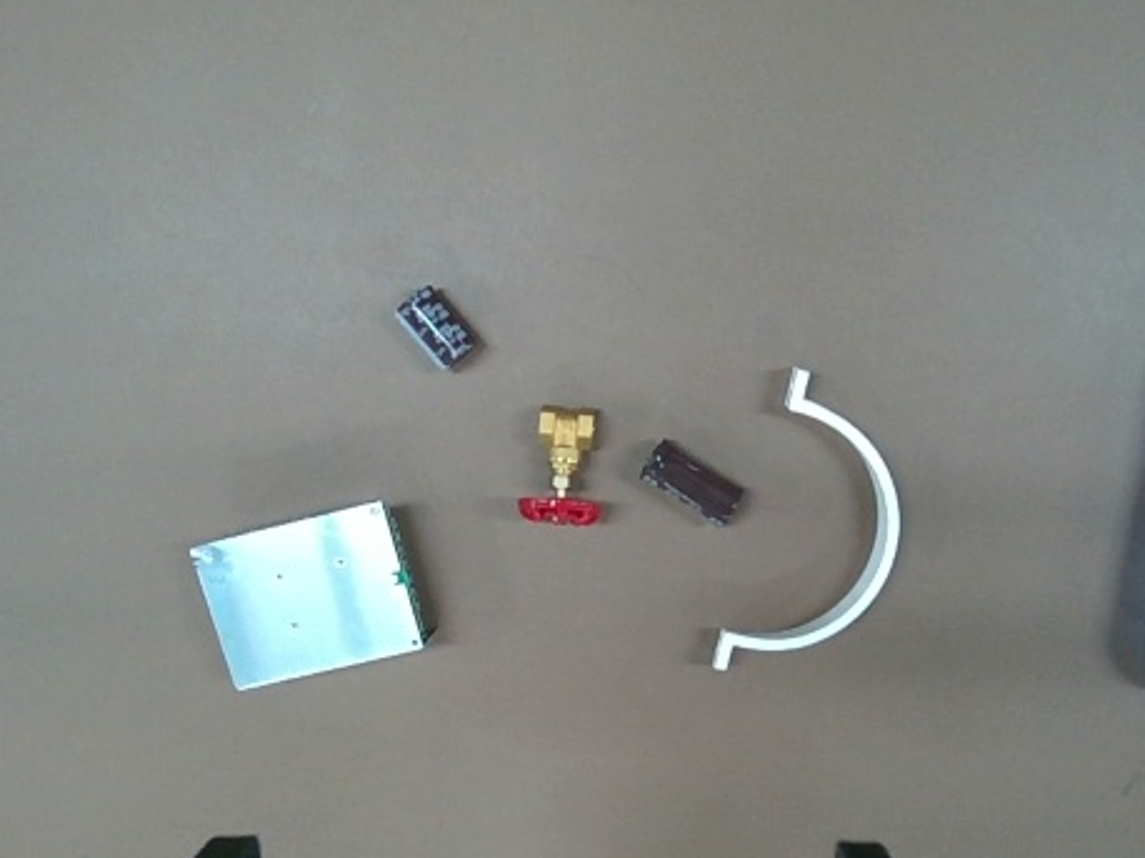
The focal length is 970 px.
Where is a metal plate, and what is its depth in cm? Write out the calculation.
Location: (308, 594)
Edge pixels: (213, 621), (409, 572)
Size in the image = sqrt((409 - 213)^2 + (621 - 572)^2) = 202 px
True size ≈ 13.3 cm
Depth = focal length * true size / size in the image = 970 * 13.3 / 202 = 63.9 cm
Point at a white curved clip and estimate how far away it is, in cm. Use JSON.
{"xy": [786, 641], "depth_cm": 62.2}
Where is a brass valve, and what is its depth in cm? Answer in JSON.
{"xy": [563, 429], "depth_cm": 60.4}
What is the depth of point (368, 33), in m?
0.589
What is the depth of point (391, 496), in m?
0.640
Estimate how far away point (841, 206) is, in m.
0.597
